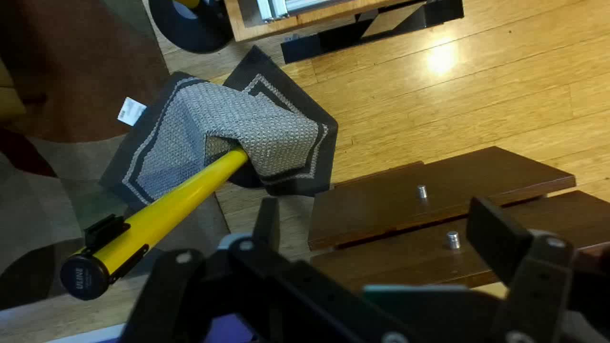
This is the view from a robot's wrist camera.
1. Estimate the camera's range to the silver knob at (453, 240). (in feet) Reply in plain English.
Its depth is about 1.3 feet.
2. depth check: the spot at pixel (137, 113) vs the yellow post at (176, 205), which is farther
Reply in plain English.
The spot at pixel (137, 113) is more distant.
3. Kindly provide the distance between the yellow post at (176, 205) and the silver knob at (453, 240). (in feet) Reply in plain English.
Approximately 2.0 feet.
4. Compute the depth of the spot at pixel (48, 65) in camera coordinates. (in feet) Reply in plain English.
Its depth is about 4.8 feet.
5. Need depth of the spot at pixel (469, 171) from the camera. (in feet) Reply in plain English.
Looks like 1.8 feet.
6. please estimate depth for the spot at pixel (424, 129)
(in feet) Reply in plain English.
4.6 feet from the camera.
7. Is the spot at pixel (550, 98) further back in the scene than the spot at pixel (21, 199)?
no
